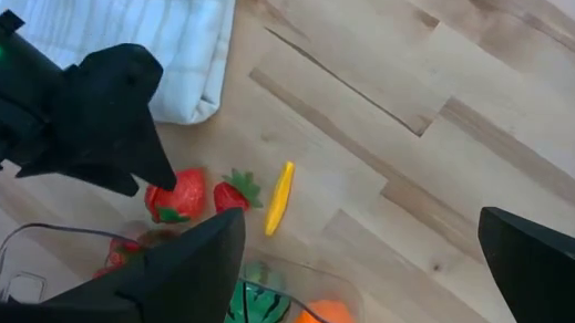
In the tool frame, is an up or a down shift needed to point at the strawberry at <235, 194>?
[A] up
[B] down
B
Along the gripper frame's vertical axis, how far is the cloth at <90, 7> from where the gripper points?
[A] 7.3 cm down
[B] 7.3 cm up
B
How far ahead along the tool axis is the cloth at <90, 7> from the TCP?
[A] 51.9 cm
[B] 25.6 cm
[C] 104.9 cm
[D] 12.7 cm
B
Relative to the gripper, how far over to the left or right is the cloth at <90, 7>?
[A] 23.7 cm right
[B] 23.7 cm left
B
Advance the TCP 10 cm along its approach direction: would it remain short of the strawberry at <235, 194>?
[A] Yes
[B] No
A
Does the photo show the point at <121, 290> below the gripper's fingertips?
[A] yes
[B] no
A
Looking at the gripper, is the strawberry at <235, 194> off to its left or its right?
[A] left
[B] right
A
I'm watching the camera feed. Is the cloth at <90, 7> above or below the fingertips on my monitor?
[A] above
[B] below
A
